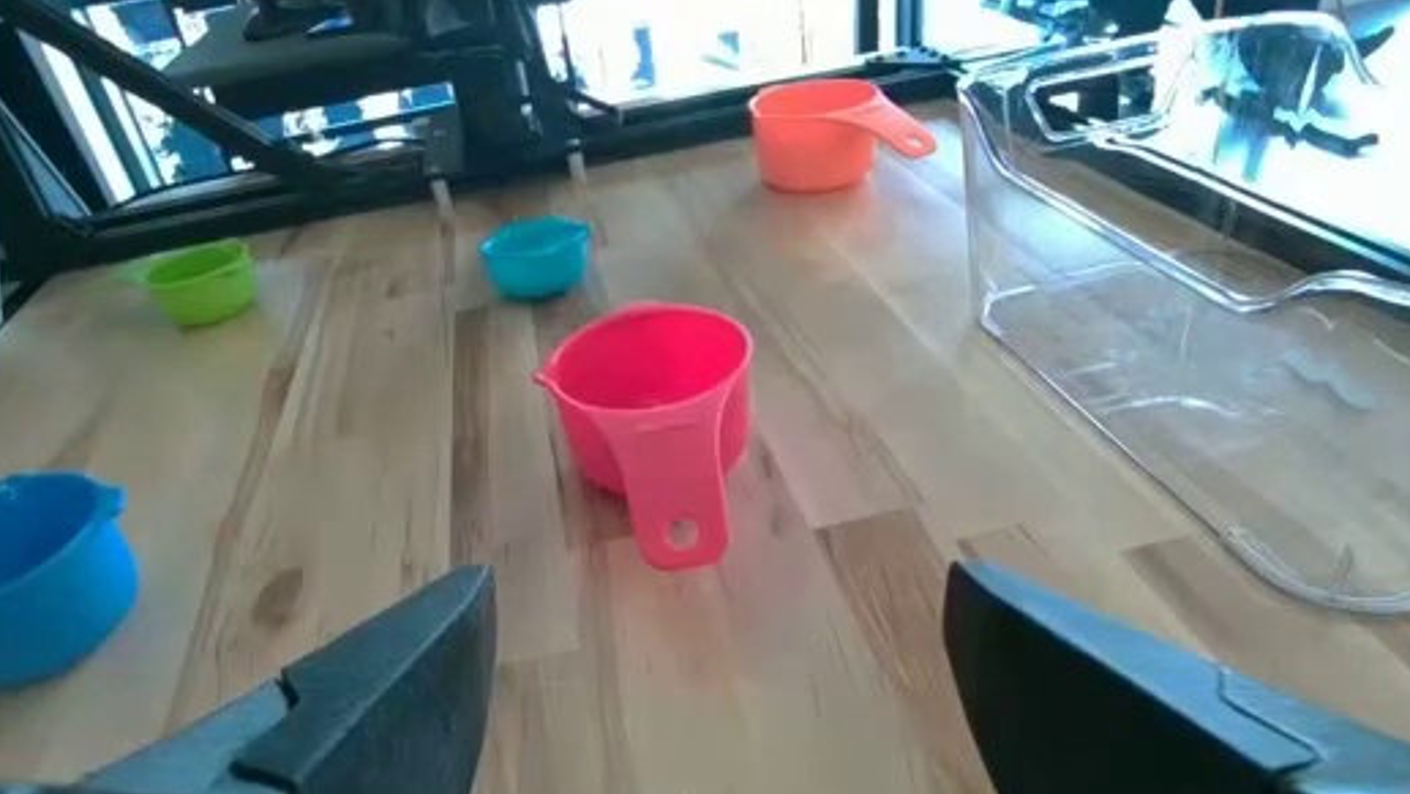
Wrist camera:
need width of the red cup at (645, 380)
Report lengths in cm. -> 7.2 centimeters
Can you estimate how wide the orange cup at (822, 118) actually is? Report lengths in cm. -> 10.3 centimeters
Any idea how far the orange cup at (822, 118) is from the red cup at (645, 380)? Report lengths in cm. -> 28.5 centimeters
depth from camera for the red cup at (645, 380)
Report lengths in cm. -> 37.8 centimeters
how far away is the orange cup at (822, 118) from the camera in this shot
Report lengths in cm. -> 56.5 centimeters
